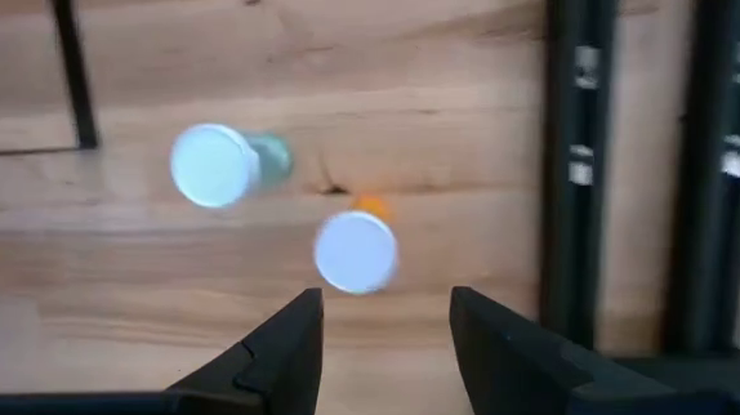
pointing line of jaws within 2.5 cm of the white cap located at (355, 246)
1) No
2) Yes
2)
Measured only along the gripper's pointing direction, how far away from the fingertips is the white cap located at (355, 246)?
2.4 cm.
